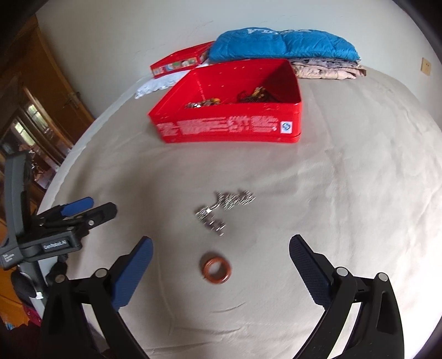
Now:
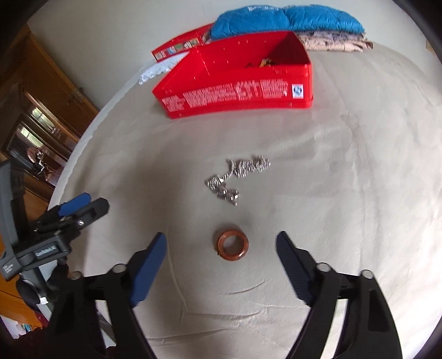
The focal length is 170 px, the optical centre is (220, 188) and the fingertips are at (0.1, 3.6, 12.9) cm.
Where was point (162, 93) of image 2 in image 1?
[158, 118]
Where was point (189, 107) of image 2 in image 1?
[182, 133]
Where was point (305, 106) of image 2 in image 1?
[292, 141]
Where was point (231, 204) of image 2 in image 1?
[216, 234]
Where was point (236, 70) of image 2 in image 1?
[230, 104]
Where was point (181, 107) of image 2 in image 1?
[175, 133]
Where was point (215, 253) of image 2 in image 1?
[201, 277]
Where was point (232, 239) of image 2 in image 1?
[217, 265]
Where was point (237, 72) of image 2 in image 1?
[231, 106]
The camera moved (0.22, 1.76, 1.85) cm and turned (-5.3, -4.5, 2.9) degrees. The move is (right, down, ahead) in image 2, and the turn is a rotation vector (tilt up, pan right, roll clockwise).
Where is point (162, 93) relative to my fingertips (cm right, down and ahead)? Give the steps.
In image 1: (158, 118)
Lens distortion: too large to triangulate
Depth by eye ≈ 23.1 cm
Right of the camera ≈ -9.3 cm
Down from the camera ≈ -15.3 cm
From the fingertips = (right, down, depth) − fingertips = (-9.3, -15.3, 23.1) − (0.1, 3.6, 12.9) = (-9.4, -18.9, 10.2) cm
Is that point where the fingertips would close? no
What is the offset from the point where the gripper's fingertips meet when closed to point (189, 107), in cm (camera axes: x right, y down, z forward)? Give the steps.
In image 1: (182, 133)
Lens distortion: too large to triangulate
Depth by eye ≈ 25.2 cm
Right of the camera ≈ -5.2 cm
Down from the camera ≈ -13.2 cm
From the fingertips = (right, down, depth) − fingertips = (-5.2, -13.2, 25.2) − (0.1, 3.6, 12.9) = (-5.3, -16.8, 12.3) cm
Is that point where the fingertips would close? no
